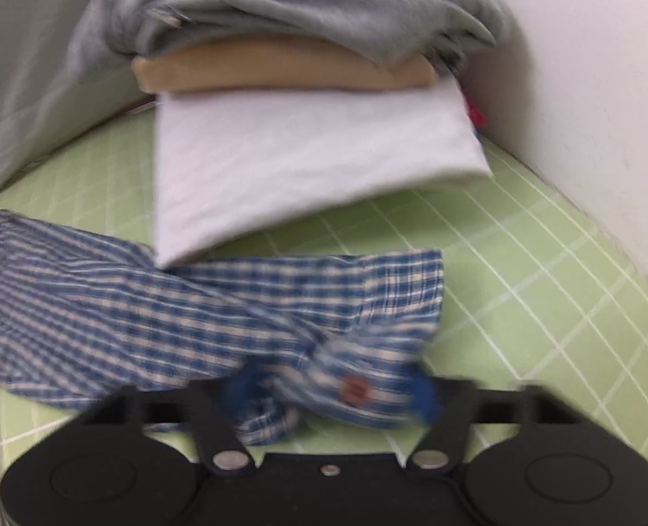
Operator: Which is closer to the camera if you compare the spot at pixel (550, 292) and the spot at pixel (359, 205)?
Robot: spot at pixel (550, 292)
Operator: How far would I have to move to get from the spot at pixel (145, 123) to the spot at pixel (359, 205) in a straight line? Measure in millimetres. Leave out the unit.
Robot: 294
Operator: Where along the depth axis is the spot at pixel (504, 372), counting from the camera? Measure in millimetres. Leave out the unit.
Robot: 141
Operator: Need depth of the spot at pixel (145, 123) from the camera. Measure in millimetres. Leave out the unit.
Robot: 336
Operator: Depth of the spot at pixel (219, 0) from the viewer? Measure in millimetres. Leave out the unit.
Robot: 128
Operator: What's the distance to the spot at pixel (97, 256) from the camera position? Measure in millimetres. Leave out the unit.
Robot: 182
